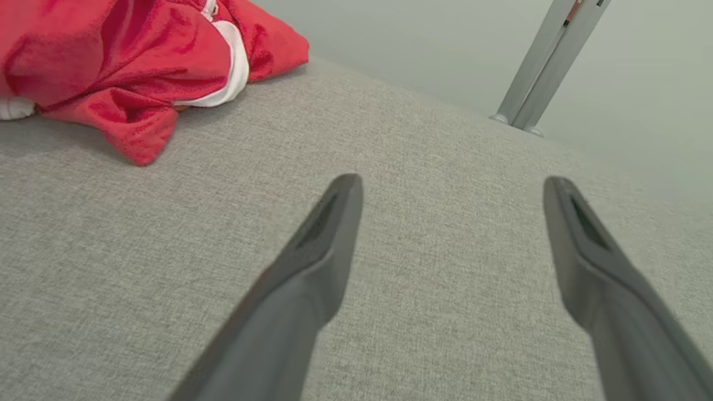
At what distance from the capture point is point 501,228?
297 mm

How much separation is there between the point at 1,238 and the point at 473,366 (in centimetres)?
22.3

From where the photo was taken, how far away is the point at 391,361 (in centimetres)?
21.5

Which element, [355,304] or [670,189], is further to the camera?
[670,189]

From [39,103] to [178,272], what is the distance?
0.121 m

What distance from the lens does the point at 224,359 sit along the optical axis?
0.067 metres

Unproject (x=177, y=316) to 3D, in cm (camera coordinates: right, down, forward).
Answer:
(-7.6, 4.9, 21.3)

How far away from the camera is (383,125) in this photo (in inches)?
14.23

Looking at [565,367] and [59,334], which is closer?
[59,334]

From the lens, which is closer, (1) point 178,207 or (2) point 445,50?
(1) point 178,207

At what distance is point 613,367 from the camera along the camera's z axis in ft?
0.211

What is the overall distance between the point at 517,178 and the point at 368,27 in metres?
0.442

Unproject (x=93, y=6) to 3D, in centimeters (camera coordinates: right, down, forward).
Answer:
(-13.1, -9.8, 24.1)

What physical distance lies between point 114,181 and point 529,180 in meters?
0.285

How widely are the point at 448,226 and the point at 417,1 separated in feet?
1.597

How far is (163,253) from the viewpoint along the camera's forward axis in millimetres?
232

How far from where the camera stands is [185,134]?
0.975 feet

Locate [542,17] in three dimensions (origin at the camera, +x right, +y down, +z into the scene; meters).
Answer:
(0.281, -0.279, 0.625)

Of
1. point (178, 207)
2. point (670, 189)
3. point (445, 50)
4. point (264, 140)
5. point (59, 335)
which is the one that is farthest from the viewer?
point (445, 50)

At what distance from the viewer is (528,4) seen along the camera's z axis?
61.8 centimetres

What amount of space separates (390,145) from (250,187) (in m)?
0.114

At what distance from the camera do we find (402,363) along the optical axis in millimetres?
215

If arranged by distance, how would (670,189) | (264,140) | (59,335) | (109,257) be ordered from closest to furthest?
(59,335)
(109,257)
(264,140)
(670,189)
